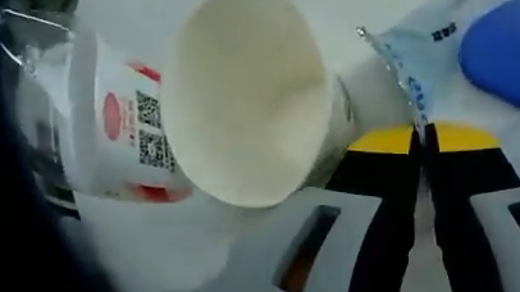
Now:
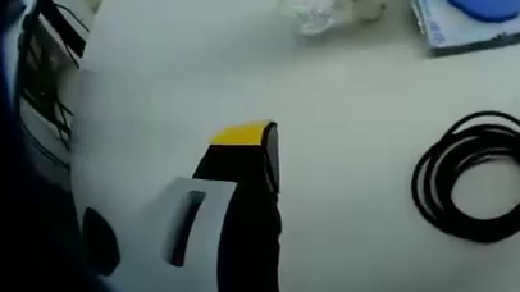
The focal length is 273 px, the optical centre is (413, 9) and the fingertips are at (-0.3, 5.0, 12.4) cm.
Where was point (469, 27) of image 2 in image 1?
[516, 135]
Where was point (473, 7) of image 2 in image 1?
[519, 84]
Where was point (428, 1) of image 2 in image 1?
[426, 98]
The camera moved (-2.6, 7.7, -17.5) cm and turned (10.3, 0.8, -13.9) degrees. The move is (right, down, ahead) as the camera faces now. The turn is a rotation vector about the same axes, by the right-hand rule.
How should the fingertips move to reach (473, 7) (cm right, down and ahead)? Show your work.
In image 1: (519, 84)
Lens distortion: significant, but it mostly cancels in the depth
Corrected for the turn = (519, 84) rotated by (-10.3, -0.8, 13.9) degrees = (494, 165)
Parallax in y = 165 − 7 = 158 px
Pixels from centre = 165 − 9 = 156 px
Depth = (focal length × move down − pixels from centre × move ahead) ÷ parallax = (273 × 7.7 − 156 × (-17.5)) ÷ 158 = (2102.1 − (-2730)) ÷ 158 = 4832.1 ÷ 158 = 30.6 cm
Right of the camera = (x − centre x) × depth ÷ focal length = (473 − 413) × 30.6 ÷ 273 = 6.7 cm
Down from the camera = (y − centre y) × depth ÷ focal length = (7 − 9) × 30.6 ÷ 273 = -0.2 cm
From the fingertips = (right, down, depth) − fingertips = (6.7, -0.2, 30.6) − (-0.3, 5.0, 12.4) = (7.0, -5.2, 18.2) cm
Between the fingers? no
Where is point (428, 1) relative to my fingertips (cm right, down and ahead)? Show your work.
In image 1: (426, 98)
Lens distortion: small
Corrected for the turn = (426, 98) rotated by (-10.3, -0.8, 13.9) degrees = (393, 156)
Parallax in y = 156 − 1 = 155 px
Pixels from centre = 156 − 9 = 147 px
Depth = (focal length × move down − pixels from centre × move ahead) ÷ parallax = (273 × 7.7 − 147 × (-17.5)) ÷ 155 = (2102.1 − (-2572.5)) ÷ 155 = 4674.6 ÷ 155 = 30.2 cm
Right of the camera = (x − centre x) × depth ÷ focal length = (428 − 413) × 30.2 ÷ 273 = 1.7 cm
Down from the camera = (y − centre y) × depth ÷ focal length = (1 − 9) × 30.2 ÷ 273 = -0.9 cm
From the fingertips = (right, down, depth) − fingertips = (1.7, -0.9, 30.2) − (-0.3, 5.0, 12.4) = (2.0, -5.9, 17.8) cm
Between the fingers? no
